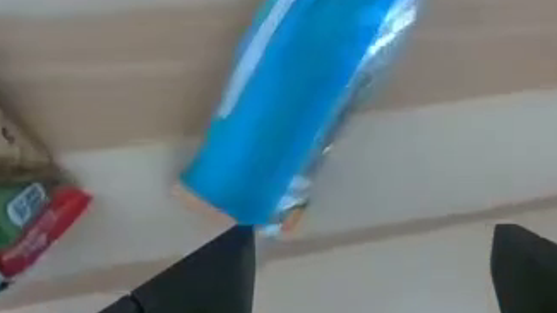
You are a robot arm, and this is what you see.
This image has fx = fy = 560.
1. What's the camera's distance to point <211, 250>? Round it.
9 cm
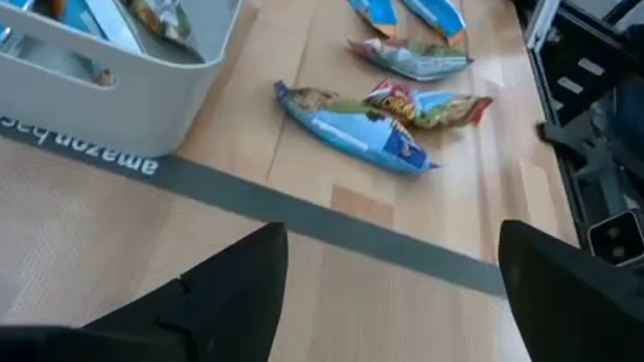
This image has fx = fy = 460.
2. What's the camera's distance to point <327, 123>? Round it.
31 cm
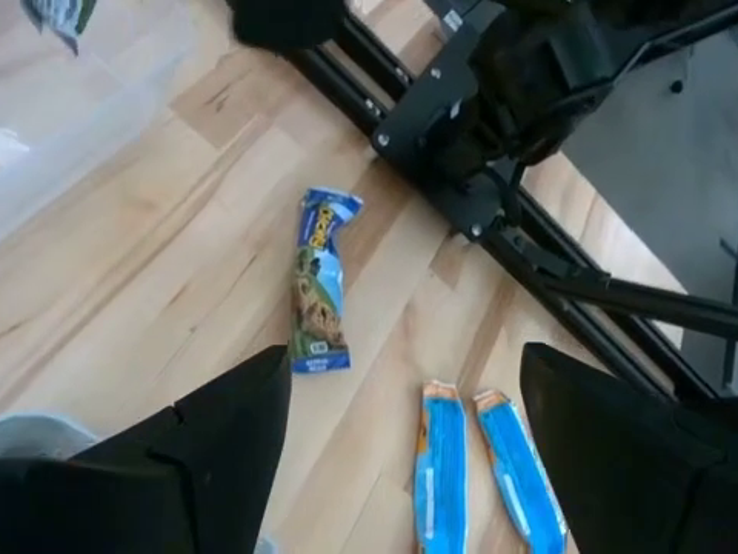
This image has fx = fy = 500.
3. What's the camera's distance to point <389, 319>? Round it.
37 cm
